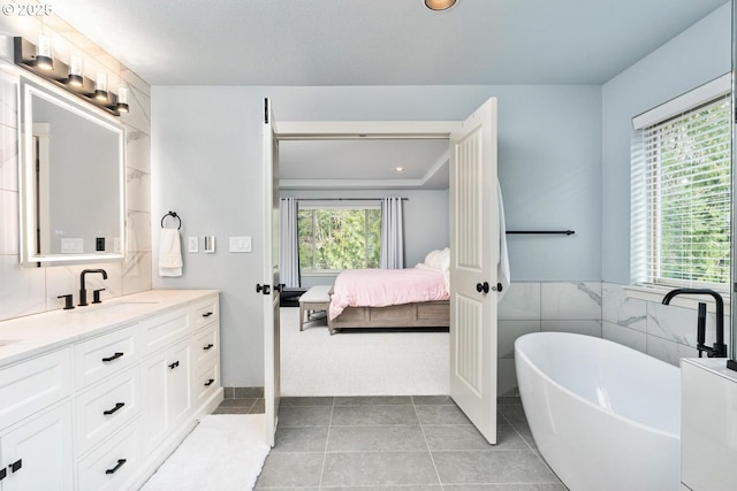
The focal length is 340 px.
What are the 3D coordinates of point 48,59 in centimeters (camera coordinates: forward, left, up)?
(164, 156, 91)

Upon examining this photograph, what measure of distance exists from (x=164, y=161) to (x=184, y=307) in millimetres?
1196

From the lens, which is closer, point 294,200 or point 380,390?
point 380,390

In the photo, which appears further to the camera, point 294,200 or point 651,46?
point 294,200

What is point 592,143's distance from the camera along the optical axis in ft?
8.50

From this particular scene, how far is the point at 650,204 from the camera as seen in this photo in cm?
226

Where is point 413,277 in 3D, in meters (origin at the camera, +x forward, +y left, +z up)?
(4.63, -0.63, -0.44)

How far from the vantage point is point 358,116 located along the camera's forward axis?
2.57 meters

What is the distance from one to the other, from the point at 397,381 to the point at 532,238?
1.64 meters

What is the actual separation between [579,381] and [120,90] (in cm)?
351

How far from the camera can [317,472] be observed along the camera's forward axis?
177 cm

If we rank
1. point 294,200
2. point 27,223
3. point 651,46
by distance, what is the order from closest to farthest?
point 27,223, point 651,46, point 294,200

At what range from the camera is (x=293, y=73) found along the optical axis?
2.38m

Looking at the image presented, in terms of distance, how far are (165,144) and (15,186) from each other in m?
1.13

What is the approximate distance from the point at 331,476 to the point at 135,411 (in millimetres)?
1025

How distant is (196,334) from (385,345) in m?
2.33

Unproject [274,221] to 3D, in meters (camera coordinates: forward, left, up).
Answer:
(2.09, 0.58, 0.15)

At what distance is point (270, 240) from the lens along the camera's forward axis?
1.93m

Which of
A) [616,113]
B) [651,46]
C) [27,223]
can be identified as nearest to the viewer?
[27,223]

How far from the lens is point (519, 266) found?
2602 mm

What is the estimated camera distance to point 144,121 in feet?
8.15

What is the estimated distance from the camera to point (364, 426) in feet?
7.27
